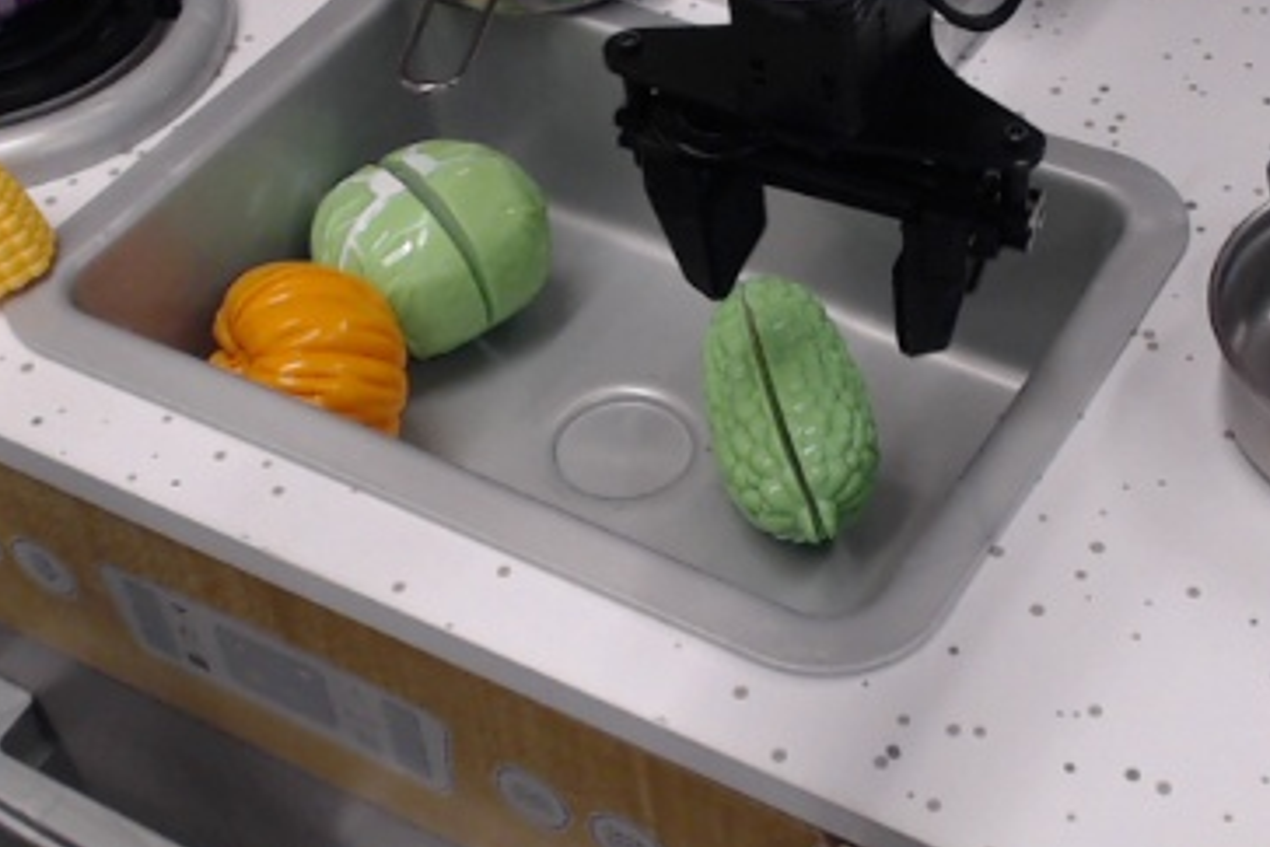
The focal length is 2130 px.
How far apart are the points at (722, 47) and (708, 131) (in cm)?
2.0
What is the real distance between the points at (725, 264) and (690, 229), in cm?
2.3
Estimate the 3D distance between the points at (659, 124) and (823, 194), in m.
0.04
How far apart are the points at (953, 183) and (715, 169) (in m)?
0.06
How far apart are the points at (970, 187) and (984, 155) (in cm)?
1.2
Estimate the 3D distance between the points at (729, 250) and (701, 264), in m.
0.01
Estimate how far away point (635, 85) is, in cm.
48.2
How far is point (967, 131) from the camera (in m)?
0.45
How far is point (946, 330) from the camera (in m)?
0.49
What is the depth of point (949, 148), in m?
0.45
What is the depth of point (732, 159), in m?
0.48
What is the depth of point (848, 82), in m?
0.44
